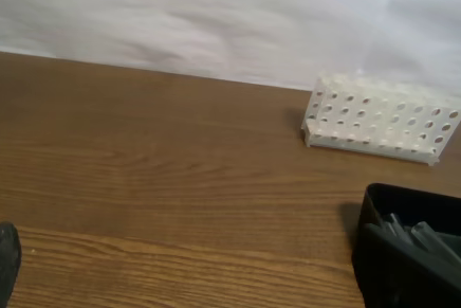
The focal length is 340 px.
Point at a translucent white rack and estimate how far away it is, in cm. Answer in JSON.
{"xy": [373, 116], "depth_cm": 45.2}
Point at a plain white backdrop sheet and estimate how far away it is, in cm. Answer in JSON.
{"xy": [249, 4], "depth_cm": 58.0}
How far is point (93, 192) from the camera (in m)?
0.358
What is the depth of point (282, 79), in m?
0.639
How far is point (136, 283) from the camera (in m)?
0.276
